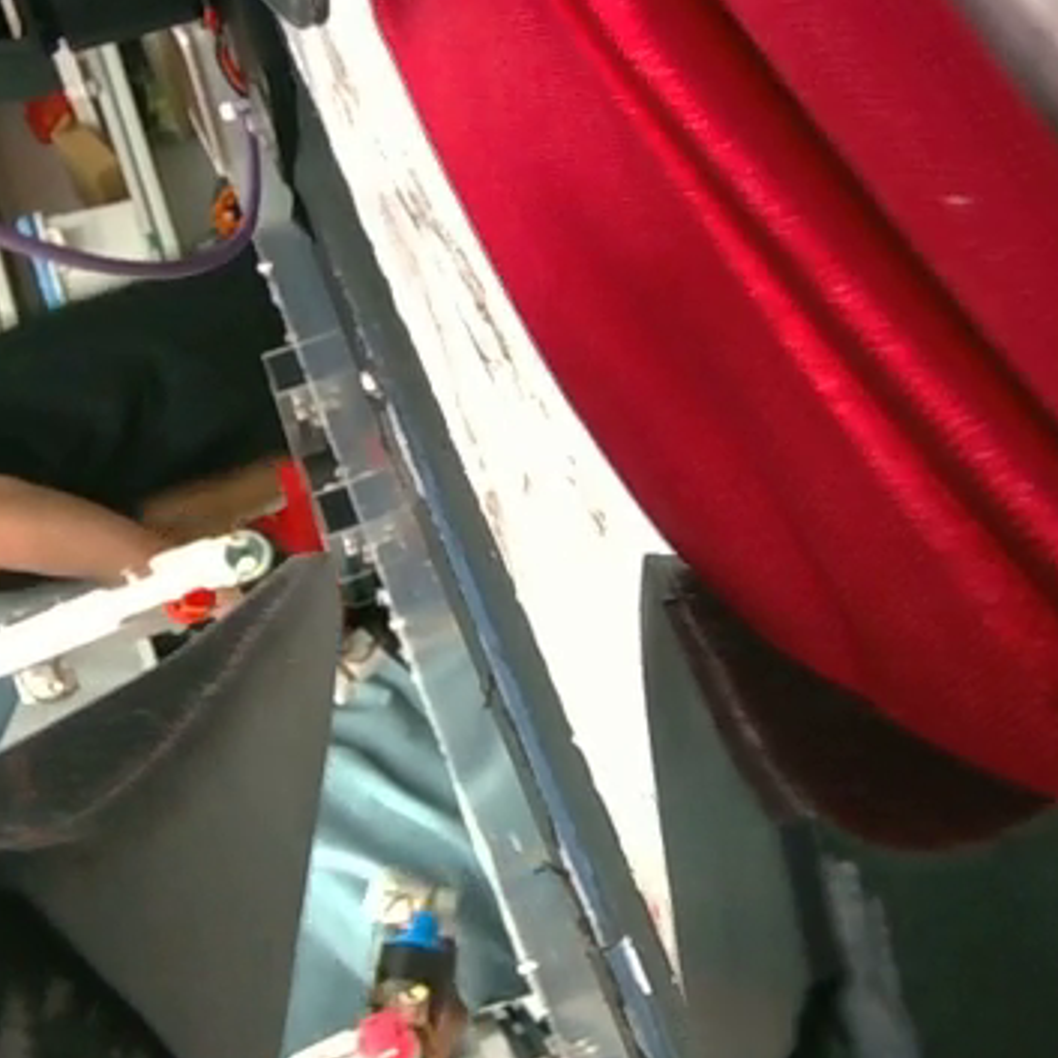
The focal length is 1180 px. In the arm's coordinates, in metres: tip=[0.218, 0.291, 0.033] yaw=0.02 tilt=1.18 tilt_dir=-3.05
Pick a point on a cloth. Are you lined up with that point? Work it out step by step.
Cloth: pixel (1029, 496)
Going straight down, the gripper lands at: (658, 518)
Offset right in the image: about 0.046 m
Offset up in the image: about 0.074 m
Image right, in the arm's axes = (cos(yaw), sin(yaw)) = (cos(0.02), sin(0.02)) = (1.000, 0.020)
Image up, in the arm's axes = (-sin(yaw), cos(yaw)) = (-0.020, 1.000)
Move = offset right * image right + offset up * image up = 0.046 * (1.000, 0.020) + 0.074 * (-0.020, 1.000) = (0.045, 0.075) m
Goal = tip + move = (0.218, 0.291) + (0.045, 0.075) = (0.263, 0.366) m
Length of the move = sqrt(0.045^2 + 0.075^2) = 0.087 m
Lined up (within 0.02 m)? 0.087 >= 0.02, so no
